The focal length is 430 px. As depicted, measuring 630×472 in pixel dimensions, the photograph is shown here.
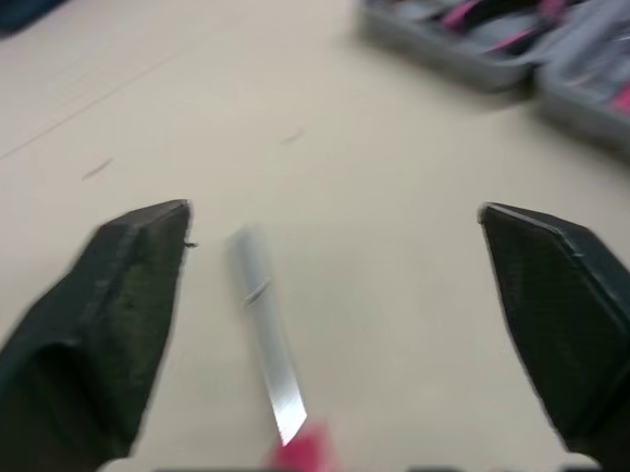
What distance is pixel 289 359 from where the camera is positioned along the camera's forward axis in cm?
16.3

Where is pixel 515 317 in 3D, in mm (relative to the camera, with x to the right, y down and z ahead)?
(40, 16, 84)

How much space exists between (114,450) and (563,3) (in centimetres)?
31.8

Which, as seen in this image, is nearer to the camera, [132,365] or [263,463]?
[132,365]

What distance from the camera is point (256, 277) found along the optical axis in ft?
0.628

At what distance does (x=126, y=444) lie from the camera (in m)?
0.068

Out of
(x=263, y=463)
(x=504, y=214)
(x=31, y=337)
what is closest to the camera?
(x=31, y=337)

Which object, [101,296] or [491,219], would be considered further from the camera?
[491,219]

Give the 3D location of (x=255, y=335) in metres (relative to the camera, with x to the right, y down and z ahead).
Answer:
(-0.024, 0.039, 0.170)

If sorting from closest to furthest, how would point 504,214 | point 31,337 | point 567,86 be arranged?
point 31,337, point 504,214, point 567,86

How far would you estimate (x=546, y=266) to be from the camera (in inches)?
2.83

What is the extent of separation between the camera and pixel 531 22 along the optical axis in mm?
259

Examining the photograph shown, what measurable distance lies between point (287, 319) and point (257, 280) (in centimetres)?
2.5

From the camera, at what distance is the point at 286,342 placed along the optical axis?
168 mm

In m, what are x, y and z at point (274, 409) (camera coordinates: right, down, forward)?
(-0.014, 0.061, 0.150)

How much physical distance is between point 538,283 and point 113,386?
0.071 metres

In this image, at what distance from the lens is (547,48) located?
0.234 meters

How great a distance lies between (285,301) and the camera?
0.181m

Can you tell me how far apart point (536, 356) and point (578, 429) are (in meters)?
0.013

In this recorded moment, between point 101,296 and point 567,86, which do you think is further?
point 567,86

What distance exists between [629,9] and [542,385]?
28.9 cm

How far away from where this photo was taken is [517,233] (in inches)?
3.27

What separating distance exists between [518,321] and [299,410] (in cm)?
9.3
